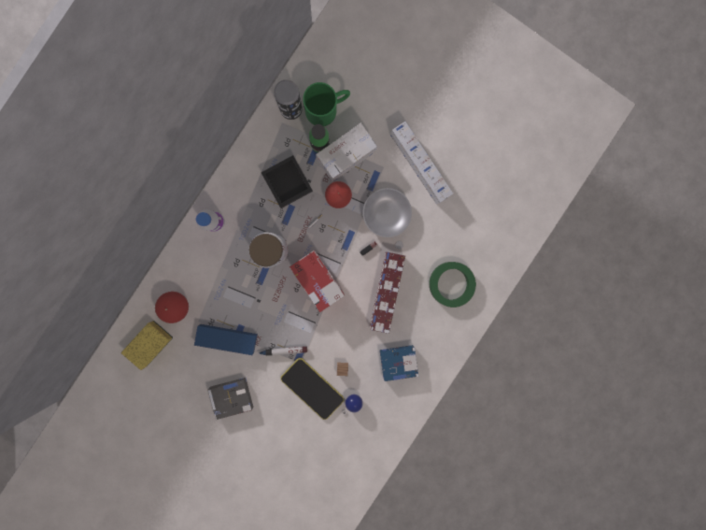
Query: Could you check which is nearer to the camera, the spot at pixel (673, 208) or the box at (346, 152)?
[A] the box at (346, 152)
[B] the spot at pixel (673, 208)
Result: A
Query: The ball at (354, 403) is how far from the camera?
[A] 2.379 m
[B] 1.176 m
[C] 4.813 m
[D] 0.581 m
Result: B
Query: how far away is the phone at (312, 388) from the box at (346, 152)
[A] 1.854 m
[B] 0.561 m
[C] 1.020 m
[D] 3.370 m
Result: B
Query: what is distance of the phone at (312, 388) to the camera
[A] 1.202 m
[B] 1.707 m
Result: A
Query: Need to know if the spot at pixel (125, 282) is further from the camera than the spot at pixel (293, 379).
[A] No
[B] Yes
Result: B
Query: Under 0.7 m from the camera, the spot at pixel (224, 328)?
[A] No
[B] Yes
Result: A
